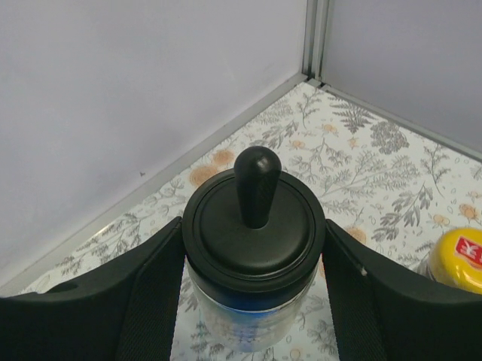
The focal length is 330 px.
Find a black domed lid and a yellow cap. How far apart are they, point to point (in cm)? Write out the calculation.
Black domed lid: at (253, 213), depth ≈ 12.1 cm
Yellow cap: at (471, 261), depth ≈ 13.8 cm
Difference across the image ≈ 9.5 cm
Depth difference = 13.8 - 12.1 = 1.7 cm
Total distance = √(difference across the image² + depth difference²) = √(9.5² + 1.7²) = 9.7 cm
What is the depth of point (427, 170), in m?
0.42
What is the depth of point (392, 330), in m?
0.07
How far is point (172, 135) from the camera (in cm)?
44.3
